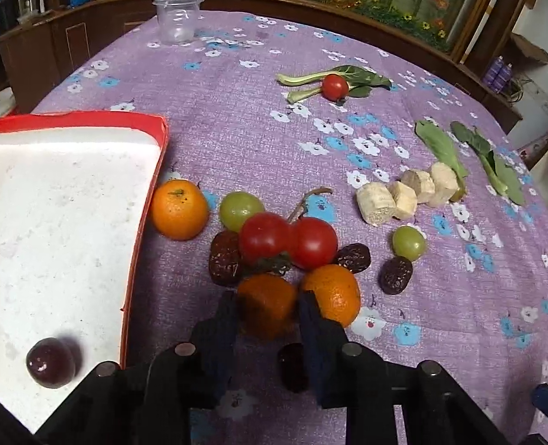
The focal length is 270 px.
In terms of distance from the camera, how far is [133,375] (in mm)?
67

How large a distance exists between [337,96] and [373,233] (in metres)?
0.176

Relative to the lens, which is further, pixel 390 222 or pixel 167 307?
pixel 390 222

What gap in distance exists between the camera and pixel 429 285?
17.5 cm

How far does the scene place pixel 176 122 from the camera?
0.705 ft

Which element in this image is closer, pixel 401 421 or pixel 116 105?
pixel 401 421

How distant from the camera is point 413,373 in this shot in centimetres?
6.7

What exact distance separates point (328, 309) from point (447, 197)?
0.176m

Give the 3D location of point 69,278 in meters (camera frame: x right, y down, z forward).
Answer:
(-0.120, 0.032, 0.121)

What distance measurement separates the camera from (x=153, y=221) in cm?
14.3

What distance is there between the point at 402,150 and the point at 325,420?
264 mm

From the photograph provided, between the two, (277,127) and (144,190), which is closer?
(144,190)

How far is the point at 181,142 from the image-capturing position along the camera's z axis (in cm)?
20.1

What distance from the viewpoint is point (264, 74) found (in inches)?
11.63

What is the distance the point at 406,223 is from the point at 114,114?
0.809 ft

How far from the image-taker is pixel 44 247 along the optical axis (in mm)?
123

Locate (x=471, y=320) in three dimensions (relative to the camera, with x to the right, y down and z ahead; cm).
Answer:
(16.3, 7.9, 16.4)

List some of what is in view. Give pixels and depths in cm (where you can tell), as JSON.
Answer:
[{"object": "lone tomato", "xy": [334, 86], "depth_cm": 27.2}, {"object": "red-rimmed white tray", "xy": [137, 227]}, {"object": "dark plum", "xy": [51, 363]}, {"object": "clear plastic cup", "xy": [179, 17]}]
